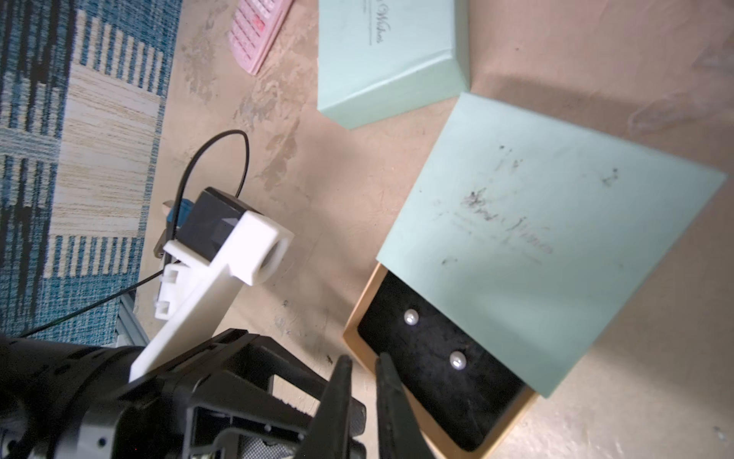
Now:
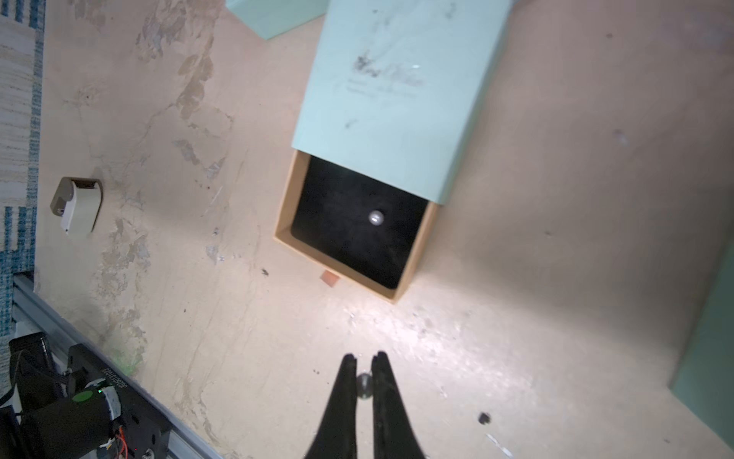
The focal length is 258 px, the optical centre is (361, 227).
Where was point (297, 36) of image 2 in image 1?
[381, 129]
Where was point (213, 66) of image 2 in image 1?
[297, 147]
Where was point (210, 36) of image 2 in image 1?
[297, 119]
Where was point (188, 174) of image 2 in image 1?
hidden
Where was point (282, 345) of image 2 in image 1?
hidden
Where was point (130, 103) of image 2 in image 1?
[223, 168]
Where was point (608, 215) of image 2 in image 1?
out of view
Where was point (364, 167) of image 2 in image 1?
[455, 308]
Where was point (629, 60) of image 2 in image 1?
out of view
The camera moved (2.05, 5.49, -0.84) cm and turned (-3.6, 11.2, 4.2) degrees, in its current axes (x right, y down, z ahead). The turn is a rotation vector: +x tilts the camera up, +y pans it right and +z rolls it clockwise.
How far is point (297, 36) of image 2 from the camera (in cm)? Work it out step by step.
Match in image 1: (381, 129)
Lens distortion: small, but non-square pixels can throw off triangulation
Estimated depth: about 19.6 cm
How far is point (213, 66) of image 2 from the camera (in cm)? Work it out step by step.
Match in image 1: (297, 147)
Lens distortion: small, but non-square pixels can throw off triangulation
Estimated depth: about 22.9 cm
